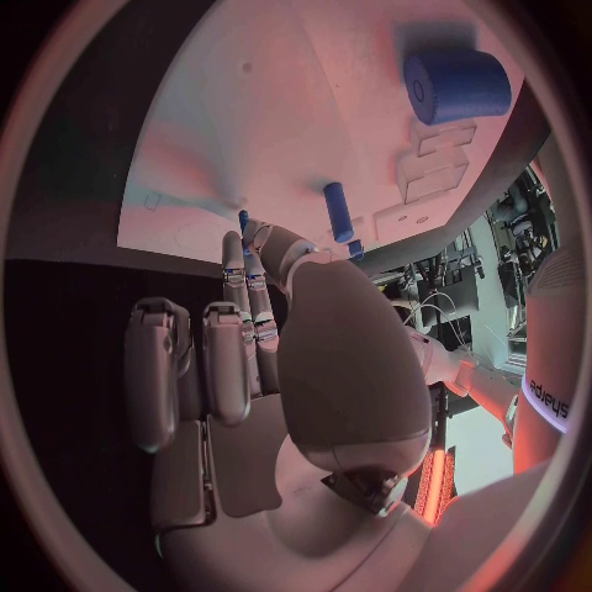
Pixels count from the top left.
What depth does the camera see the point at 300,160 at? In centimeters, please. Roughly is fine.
Approximately 11 centimeters

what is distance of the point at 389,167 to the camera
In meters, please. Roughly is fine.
Approximately 0.12 meters

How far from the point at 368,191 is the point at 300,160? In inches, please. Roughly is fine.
Approximately 3 inches

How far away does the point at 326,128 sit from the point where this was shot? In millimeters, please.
Approximately 87 millimeters

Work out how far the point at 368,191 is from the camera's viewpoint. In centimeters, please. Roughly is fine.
Approximately 15 centimeters

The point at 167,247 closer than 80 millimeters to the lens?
No

